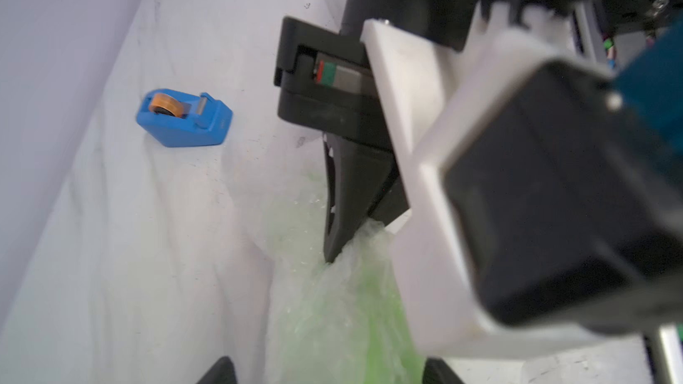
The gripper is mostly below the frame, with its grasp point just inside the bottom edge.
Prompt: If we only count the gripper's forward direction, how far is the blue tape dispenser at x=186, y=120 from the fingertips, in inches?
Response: roughly 12.1 in

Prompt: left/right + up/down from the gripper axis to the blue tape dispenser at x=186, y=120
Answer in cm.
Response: left: 19.1 cm / up: 2.8 cm

